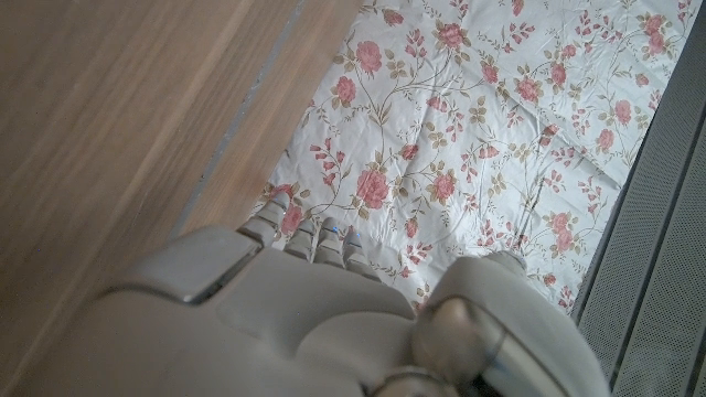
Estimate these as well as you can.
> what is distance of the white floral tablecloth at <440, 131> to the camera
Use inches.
23.4 inches
